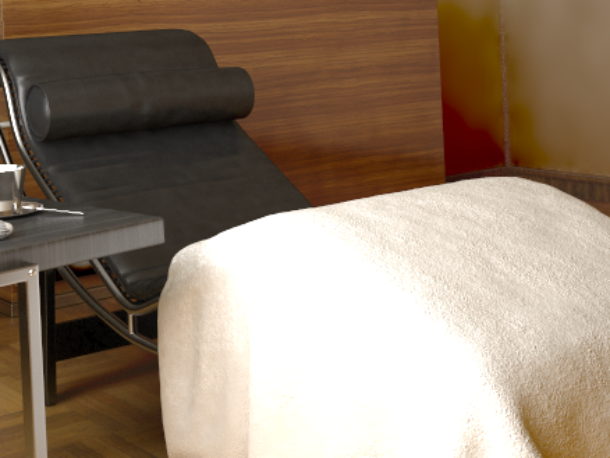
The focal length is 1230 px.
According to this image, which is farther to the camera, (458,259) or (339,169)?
(339,169)

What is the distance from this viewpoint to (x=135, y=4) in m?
3.64

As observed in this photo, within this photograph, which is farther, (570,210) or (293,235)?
(570,210)

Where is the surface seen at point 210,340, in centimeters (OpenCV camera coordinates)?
(-16, 19, 220)

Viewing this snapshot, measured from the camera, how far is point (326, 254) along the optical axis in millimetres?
1937

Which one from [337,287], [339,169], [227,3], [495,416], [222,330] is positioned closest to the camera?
[495,416]

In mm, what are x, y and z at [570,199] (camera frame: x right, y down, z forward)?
(475, -54, 2243)

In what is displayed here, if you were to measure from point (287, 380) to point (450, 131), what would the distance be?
3236mm

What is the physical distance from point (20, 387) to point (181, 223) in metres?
0.58

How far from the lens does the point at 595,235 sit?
2.12 metres

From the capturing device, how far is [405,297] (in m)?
1.84

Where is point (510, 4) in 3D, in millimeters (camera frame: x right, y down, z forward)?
(874, -941, 5159)

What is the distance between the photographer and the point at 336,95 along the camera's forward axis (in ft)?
13.6

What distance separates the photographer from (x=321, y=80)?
411 centimetres

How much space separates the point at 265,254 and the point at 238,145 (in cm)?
101

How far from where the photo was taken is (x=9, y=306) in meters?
3.56

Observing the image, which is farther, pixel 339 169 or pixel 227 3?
pixel 339 169

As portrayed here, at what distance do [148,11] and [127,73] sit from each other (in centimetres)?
75

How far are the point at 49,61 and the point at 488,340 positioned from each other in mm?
1493

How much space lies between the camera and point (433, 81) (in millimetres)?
4418

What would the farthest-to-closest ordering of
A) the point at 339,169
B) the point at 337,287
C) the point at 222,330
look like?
the point at 339,169
the point at 222,330
the point at 337,287

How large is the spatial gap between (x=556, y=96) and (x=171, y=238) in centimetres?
279

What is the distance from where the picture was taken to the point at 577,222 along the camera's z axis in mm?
2163
